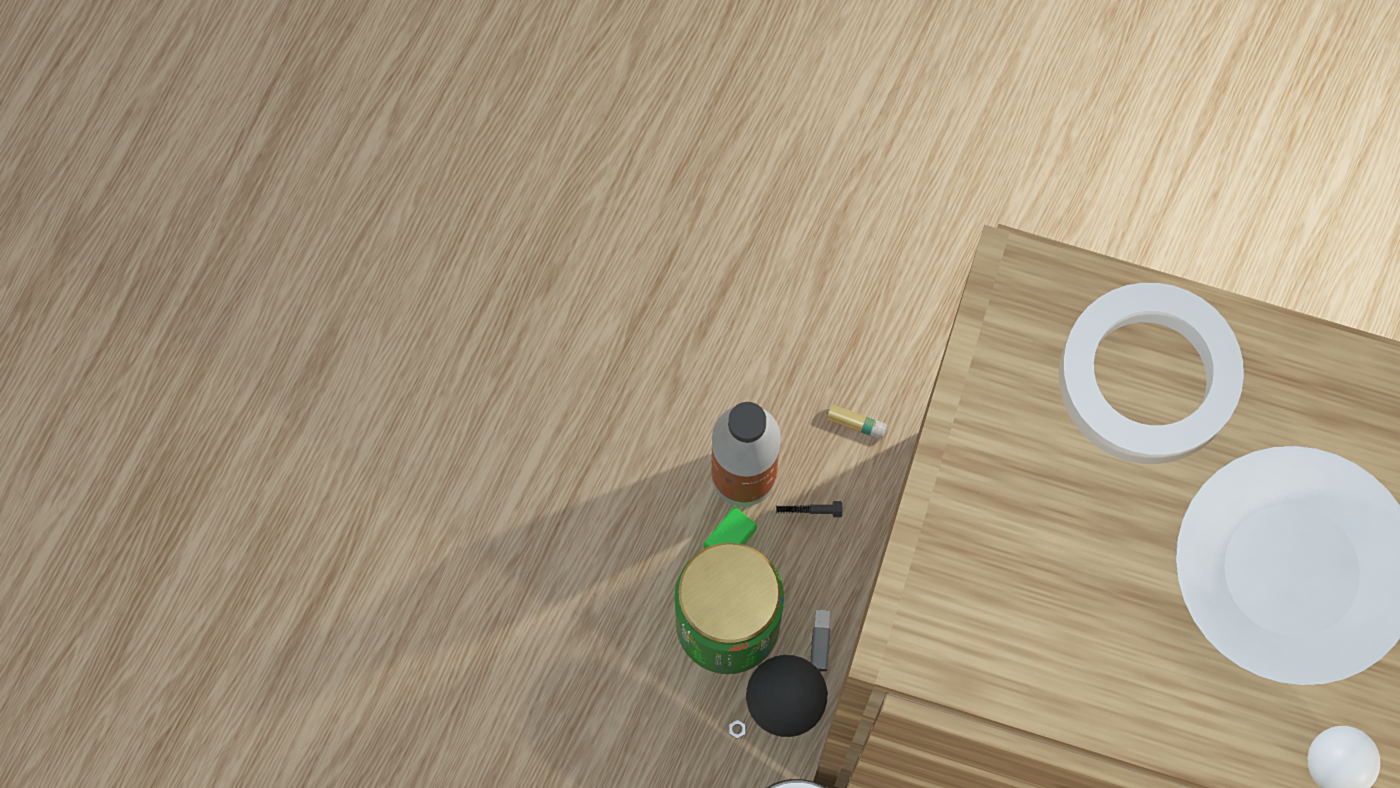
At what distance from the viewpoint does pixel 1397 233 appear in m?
2.204

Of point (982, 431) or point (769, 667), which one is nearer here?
point (982, 431)

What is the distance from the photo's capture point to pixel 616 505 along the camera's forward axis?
2137 mm

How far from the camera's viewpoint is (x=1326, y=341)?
1.632 meters

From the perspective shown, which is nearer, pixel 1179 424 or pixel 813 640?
pixel 1179 424

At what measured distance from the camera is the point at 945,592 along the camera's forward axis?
1.587m

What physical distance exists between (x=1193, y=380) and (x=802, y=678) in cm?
52.7

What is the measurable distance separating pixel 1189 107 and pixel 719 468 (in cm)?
55.3

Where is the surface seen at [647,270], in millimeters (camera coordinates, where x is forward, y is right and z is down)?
(2195, -46, -107)

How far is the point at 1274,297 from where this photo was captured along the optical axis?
2188 millimetres

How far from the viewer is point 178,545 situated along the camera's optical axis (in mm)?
2128

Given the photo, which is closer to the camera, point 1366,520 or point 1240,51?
point 1366,520

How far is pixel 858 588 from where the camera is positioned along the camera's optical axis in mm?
2117

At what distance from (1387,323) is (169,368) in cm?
104.8

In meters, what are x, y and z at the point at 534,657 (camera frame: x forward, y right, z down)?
(2.101, -0.137, 0.219)

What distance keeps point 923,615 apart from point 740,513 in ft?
1.768

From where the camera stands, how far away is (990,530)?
1597mm
